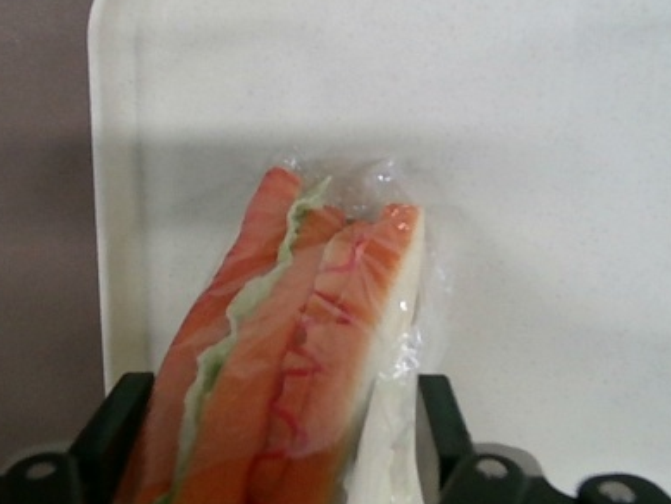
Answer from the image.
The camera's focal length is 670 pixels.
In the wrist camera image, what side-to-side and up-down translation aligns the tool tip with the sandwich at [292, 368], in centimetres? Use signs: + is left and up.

-0.2, 1.9

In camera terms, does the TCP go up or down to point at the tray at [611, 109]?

up

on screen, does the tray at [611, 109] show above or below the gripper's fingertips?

Above.

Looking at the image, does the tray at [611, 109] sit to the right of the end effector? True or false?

True.

